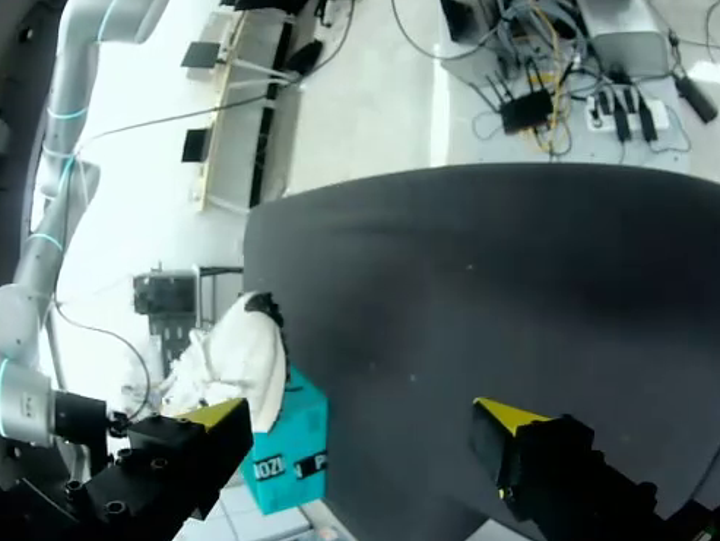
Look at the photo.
What's the camera depth reading for the surface at 282,32 in meters? Roughly is fine. 3.0 m
Find the depth of the surface at 581,220. (in meters) Roughly is fine. 0.2 m
What's the camera's distance to the surface at 279,43 in meters? Roughly is fine. 3.1 m
Depth comparison between the surface at 529,50 and the surface at 411,505: which is farther? The surface at 529,50
